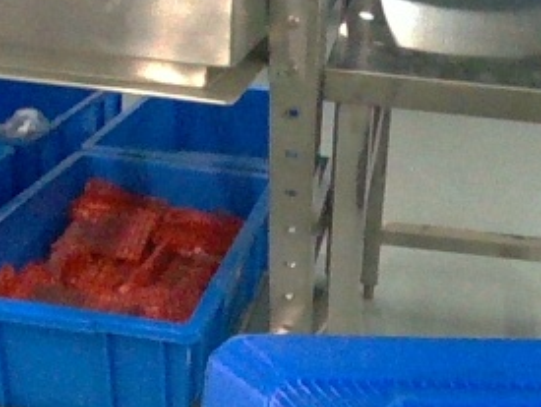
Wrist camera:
In this image, the depth of point (327, 305) is roughly 101.4 centimetres.
The distance separating point (260, 40) and point (231, 299) is roughly 38.6 centimetres.
In camera coordinates, point (260, 40) has a depth of 75.5 centimetres.
The distance from the camera to point (292, 303) is 97.6 centimetres.
